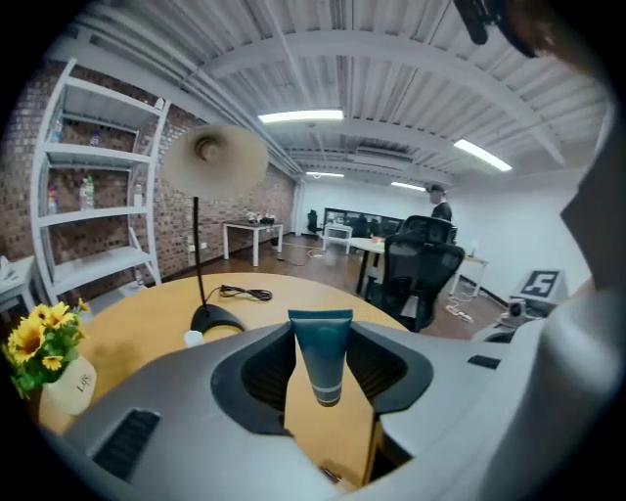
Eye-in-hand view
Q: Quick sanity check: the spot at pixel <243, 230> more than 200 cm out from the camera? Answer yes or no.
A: yes
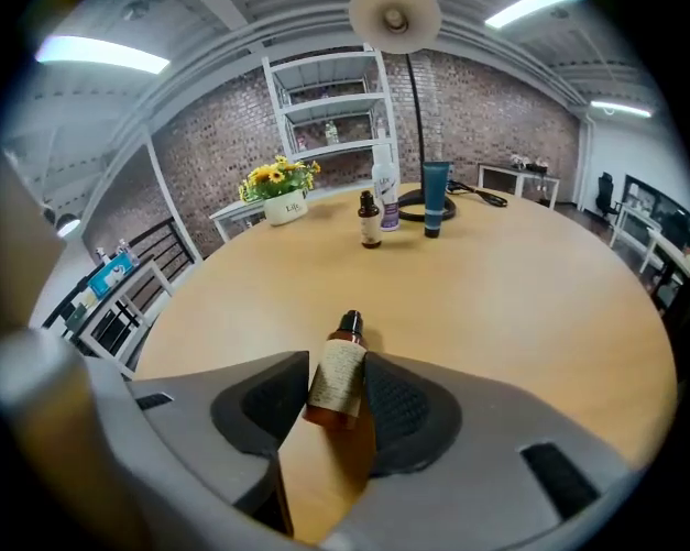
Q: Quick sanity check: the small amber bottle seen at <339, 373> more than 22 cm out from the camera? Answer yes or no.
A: no
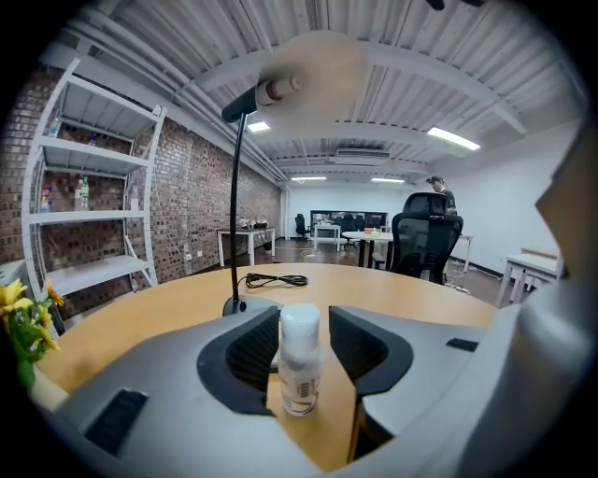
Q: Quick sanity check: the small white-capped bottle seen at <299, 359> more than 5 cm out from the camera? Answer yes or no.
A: yes
